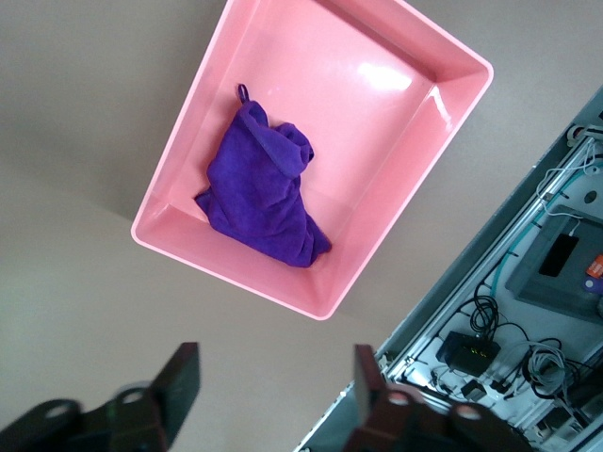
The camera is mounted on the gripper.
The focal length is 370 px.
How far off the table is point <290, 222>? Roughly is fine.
It's 3 cm up.

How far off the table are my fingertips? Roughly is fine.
I'd estimate 33 cm.

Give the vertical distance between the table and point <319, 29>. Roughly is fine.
It's 0 cm up.

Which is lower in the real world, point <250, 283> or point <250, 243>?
Point <250, 243> is lower.

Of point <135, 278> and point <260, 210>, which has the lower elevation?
Point <135, 278> is lower.

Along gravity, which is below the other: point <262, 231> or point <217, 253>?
It's point <262, 231>.

